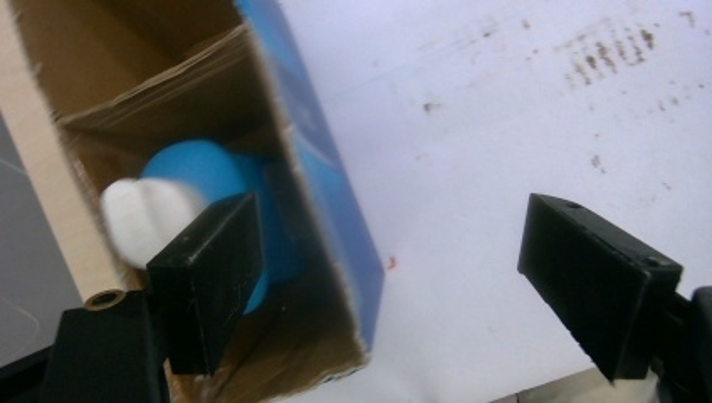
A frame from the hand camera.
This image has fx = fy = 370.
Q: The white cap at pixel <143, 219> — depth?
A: 0.121 metres
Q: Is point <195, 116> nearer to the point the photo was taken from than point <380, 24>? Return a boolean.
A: true
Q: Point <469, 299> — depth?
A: 0.310 metres
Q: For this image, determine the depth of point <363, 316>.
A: 0.175 metres
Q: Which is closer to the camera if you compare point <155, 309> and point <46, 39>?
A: point <155, 309>
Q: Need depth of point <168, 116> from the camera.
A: 0.191 metres
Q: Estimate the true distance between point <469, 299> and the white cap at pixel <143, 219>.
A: 0.264 metres
